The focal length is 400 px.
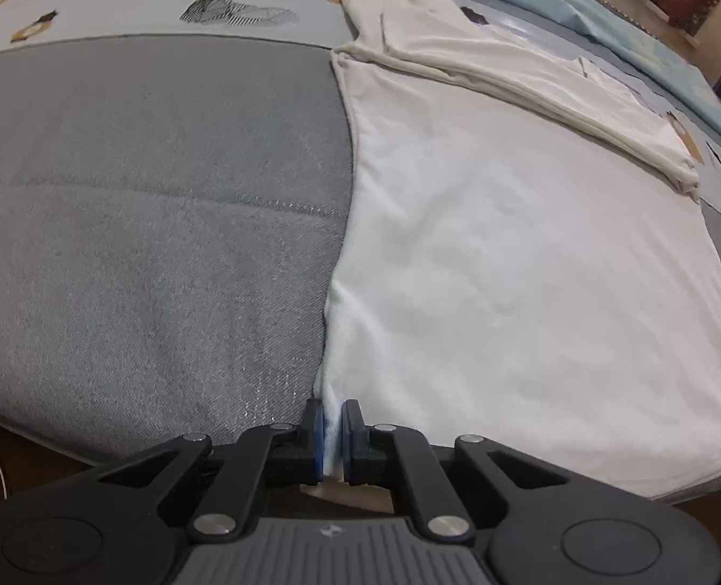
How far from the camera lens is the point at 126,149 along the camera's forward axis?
21.7cm

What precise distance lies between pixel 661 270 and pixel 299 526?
1.219 feet

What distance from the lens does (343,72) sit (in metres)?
0.300

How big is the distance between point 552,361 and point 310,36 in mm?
341

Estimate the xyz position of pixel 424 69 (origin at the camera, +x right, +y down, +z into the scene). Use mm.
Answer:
(59, -199, 316)

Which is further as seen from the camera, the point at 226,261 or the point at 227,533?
the point at 226,261

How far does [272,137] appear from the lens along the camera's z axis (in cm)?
24.5

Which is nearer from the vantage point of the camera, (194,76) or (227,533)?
(227,533)

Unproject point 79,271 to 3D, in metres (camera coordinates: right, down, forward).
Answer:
(-0.146, -0.013, 0.173)

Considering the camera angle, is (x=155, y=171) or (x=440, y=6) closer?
(x=155, y=171)

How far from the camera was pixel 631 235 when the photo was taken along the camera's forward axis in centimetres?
29.6

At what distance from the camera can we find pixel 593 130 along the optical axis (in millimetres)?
349

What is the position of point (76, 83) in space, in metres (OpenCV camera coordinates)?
(-0.233, -0.182, 0.241)

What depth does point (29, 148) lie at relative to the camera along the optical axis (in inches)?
7.95

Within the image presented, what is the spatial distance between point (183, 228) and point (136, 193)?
4.2cm

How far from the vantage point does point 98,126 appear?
0.222 metres

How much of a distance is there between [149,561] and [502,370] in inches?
7.49

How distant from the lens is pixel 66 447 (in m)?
0.138

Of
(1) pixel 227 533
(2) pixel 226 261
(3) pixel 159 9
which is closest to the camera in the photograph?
(1) pixel 227 533

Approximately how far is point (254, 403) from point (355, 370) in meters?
0.048

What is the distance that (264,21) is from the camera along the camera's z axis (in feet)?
1.070

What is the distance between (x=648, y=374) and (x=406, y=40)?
348mm

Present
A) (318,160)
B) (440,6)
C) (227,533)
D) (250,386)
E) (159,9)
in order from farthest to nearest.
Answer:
(440,6), (159,9), (318,160), (250,386), (227,533)
